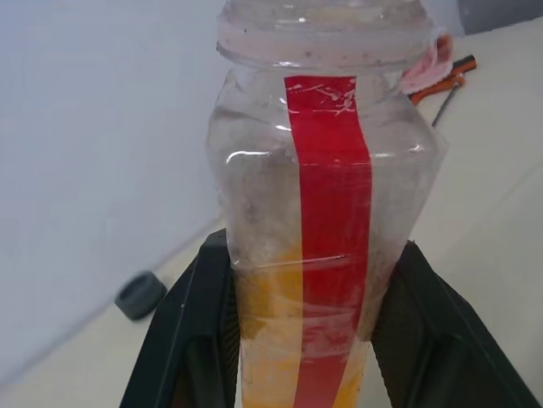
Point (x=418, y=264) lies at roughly 0.069 meters from the camera.
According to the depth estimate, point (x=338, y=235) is 0.061 meters from the camera.
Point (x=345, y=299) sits 0.069 meters from the camera.
